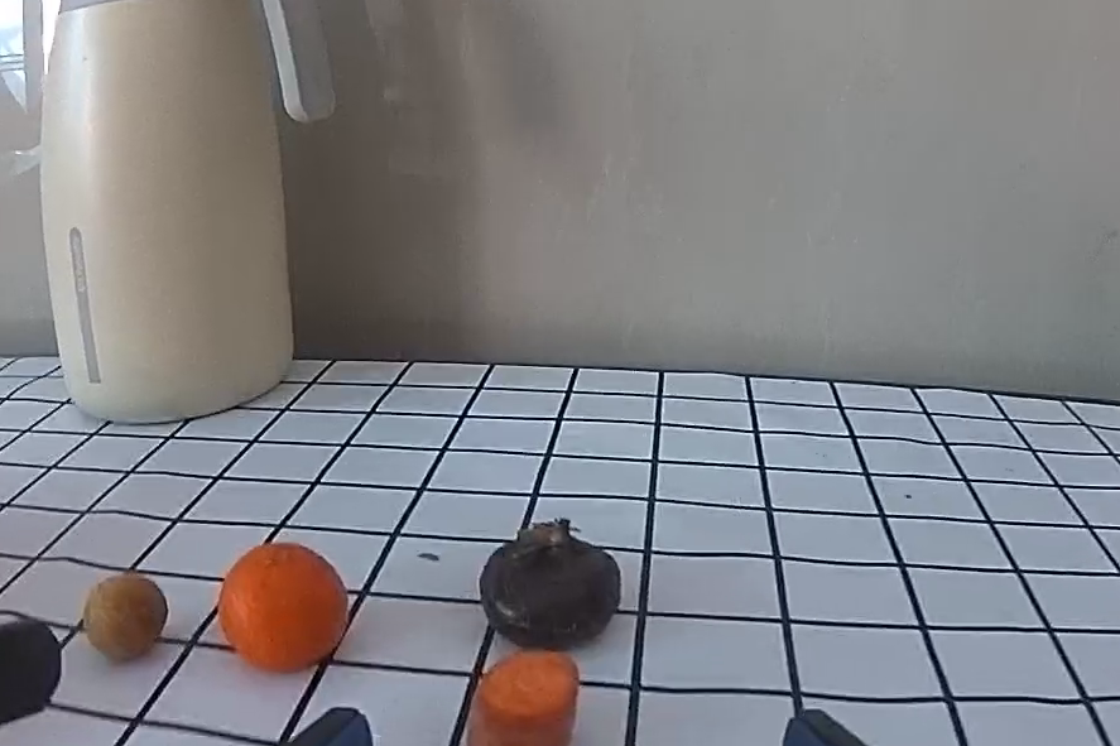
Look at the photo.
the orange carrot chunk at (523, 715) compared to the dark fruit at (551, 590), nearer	orange carrot chunk
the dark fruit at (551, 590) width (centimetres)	4
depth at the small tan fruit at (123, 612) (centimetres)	27
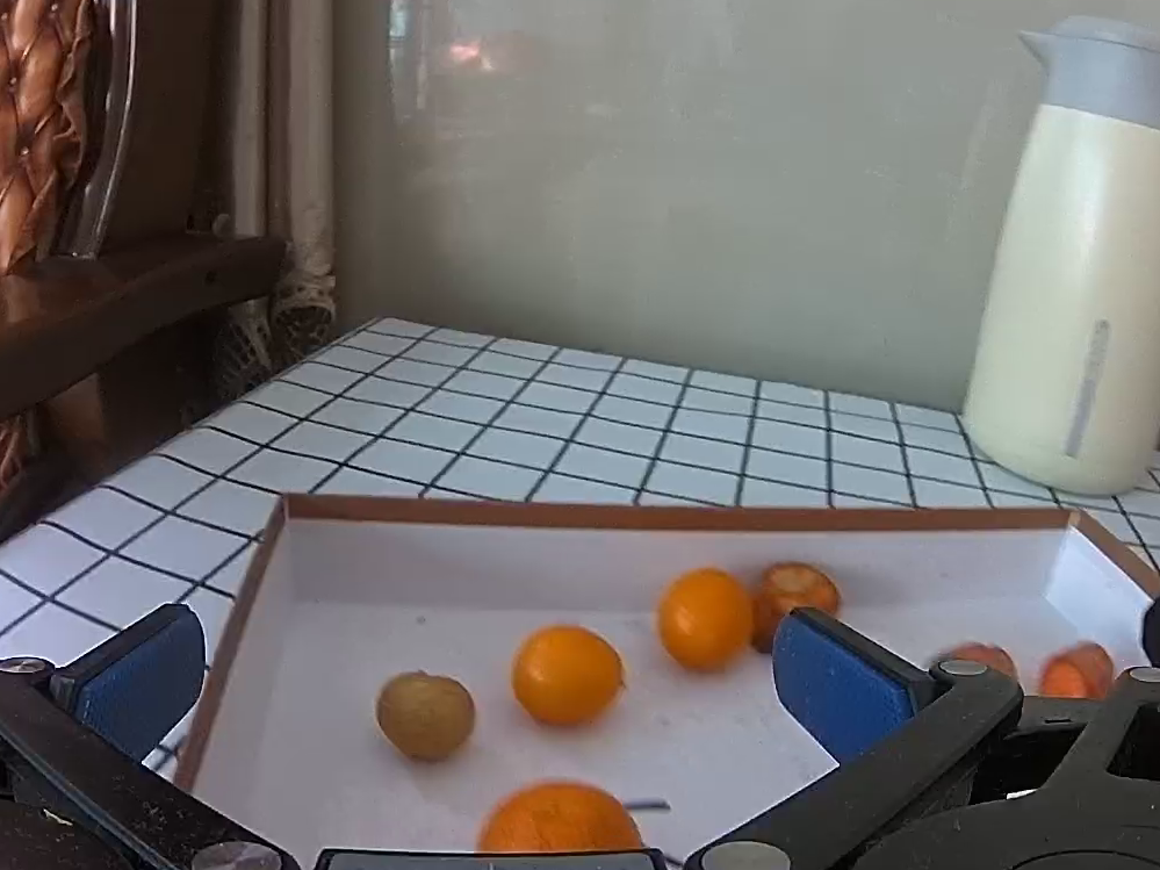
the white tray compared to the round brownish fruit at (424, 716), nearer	round brownish fruit
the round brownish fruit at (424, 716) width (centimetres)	3
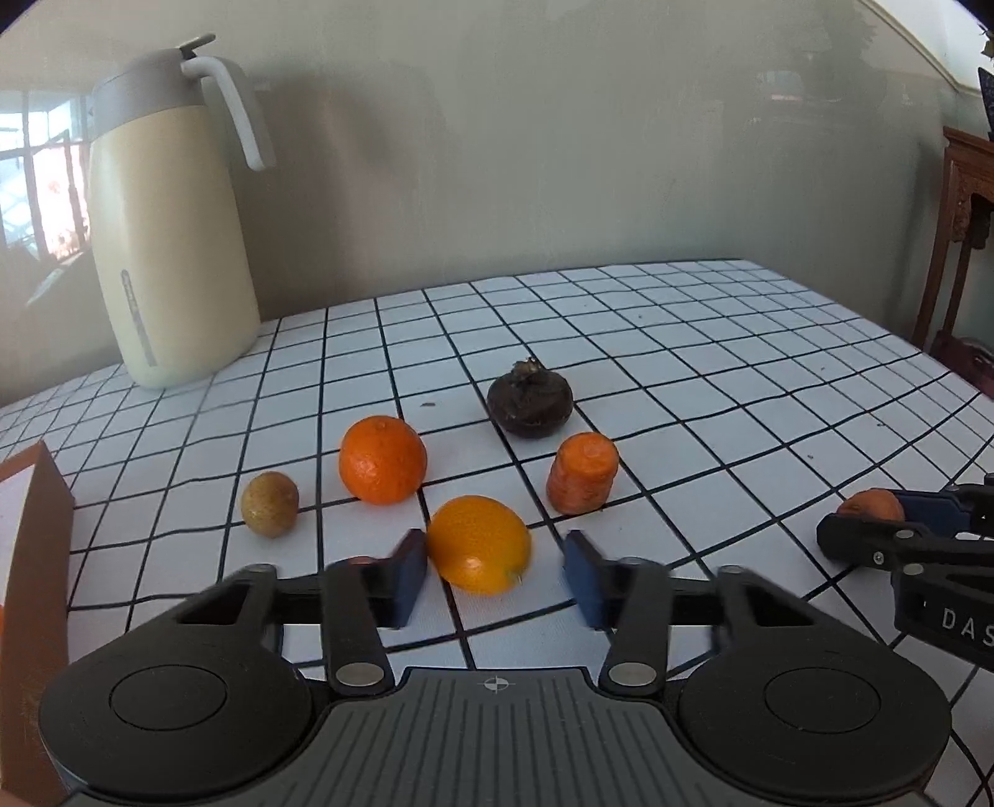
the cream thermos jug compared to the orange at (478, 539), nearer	orange
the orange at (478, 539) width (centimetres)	3
